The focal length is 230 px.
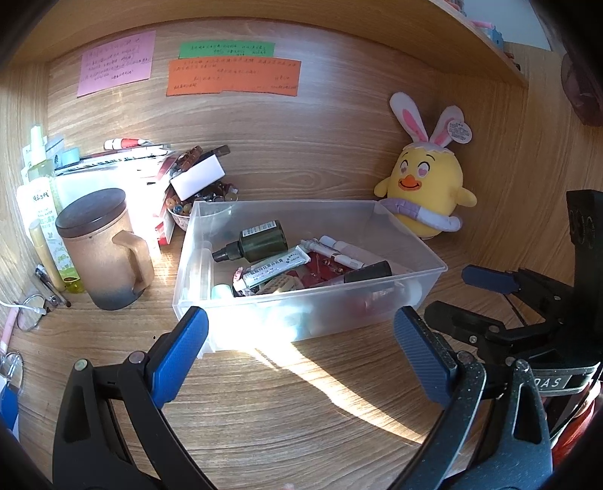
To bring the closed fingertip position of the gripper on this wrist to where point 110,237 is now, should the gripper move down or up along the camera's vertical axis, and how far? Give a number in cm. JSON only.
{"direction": "up", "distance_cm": 4.1}

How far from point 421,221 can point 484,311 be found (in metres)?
0.177

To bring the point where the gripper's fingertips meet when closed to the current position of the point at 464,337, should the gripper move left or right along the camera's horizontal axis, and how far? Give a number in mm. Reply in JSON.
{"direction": "right", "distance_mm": 92}

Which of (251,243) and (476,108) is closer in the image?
(251,243)

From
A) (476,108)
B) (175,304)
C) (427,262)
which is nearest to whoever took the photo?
(175,304)

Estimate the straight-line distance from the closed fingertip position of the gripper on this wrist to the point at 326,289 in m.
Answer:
0.044

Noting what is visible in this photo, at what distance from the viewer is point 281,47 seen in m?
0.263

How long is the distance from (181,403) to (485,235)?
0.501 m

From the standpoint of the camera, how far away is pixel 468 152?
33.8 centimetres

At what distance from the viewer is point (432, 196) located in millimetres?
331

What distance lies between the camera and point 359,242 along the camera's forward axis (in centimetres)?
36.2

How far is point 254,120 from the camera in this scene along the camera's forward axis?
12.83 inches

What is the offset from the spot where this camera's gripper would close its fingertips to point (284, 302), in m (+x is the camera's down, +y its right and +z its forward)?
(0.007, -0.013, 0.033)

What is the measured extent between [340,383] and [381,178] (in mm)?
407

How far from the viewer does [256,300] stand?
155 millimetres

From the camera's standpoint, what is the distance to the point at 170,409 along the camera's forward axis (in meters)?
0.130

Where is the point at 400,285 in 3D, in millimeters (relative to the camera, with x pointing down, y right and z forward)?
(37, 91, 198)

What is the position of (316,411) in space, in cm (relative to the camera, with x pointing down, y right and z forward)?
(13.6, 1.2, 15.3)

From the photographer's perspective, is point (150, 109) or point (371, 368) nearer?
point (371, 368)

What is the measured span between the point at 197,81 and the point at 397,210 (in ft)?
1.241

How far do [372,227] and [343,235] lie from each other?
4.6cm

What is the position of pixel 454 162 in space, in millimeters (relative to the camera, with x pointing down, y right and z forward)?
(-143, 265, 322)

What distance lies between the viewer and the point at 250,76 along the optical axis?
28.1cm

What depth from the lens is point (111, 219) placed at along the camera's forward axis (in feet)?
0.511

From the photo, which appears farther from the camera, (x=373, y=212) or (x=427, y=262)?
(x=373, y=212)

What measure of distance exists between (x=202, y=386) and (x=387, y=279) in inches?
7.22

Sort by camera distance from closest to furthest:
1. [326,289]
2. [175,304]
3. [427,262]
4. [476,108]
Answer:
[175,304] < [326,289] < [427,262] < [476,108]
